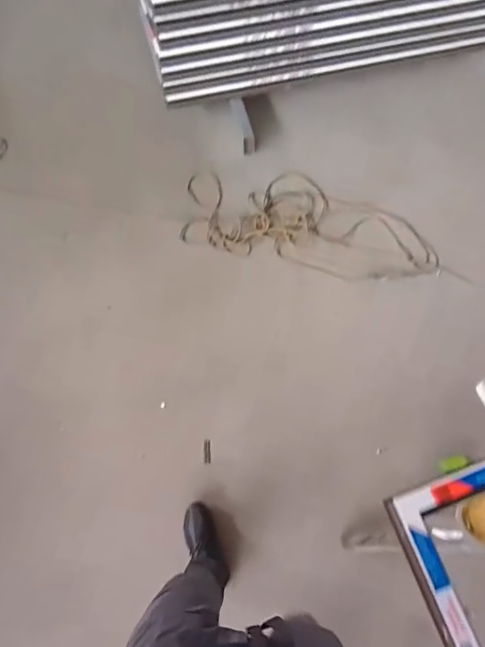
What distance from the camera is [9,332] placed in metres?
1.88

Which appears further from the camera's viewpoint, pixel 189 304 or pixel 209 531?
pixel 189 304

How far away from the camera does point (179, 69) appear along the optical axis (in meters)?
1.94

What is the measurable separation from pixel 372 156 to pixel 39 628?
2431mm

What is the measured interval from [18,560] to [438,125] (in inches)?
107.75

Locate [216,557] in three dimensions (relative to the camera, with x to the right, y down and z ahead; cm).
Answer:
(-8.1, 73.7, 129.4)

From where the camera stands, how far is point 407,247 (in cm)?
188.5

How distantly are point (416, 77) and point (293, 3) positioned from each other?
0.83 meters

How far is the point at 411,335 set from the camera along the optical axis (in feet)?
5.58

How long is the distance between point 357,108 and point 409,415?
5.232 ft

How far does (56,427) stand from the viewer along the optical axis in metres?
1.68

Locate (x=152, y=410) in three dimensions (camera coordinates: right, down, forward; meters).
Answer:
(-0.339, 0.335, 1.619)

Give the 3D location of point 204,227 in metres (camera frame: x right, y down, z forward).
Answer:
(-0.159, -0.413, 1.910)

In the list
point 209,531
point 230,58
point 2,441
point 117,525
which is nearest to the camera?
point 209,531

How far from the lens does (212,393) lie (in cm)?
158.5

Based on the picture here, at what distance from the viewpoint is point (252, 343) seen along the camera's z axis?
161.9 cm

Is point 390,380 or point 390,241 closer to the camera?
point 390,380

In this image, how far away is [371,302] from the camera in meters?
1.72

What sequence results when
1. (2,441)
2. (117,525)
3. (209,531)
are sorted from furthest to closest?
(2,441) > (117,525) > (209,531)

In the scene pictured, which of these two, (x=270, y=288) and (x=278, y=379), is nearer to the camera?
(x=278, y=379)

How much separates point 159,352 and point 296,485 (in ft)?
2.40

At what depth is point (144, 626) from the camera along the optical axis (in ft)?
2.18

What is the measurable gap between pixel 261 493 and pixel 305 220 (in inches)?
46.25
